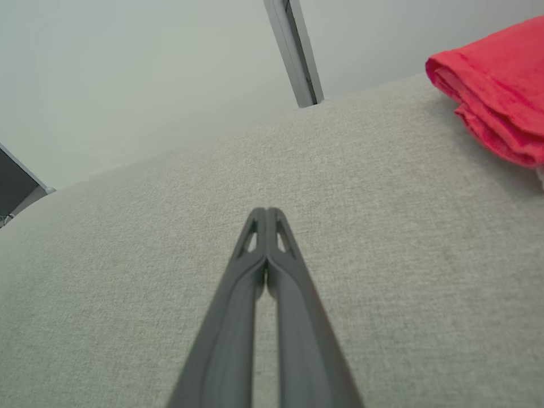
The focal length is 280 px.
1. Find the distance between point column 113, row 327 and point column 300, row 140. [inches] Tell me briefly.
9.3 inches or so.
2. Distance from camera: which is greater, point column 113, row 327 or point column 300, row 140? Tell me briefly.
Point column 300, row 140 lies farther out.
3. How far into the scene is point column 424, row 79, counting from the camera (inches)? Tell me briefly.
Estimated at 12.4 inches.
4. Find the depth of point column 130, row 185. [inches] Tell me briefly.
Maybe 15.1 inches.
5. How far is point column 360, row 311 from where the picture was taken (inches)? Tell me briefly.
About 5.7 inches from the camera.
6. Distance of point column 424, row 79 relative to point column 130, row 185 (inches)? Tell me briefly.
About 15.7 inches.
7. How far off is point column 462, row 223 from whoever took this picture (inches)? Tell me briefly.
About 6.2 inches.
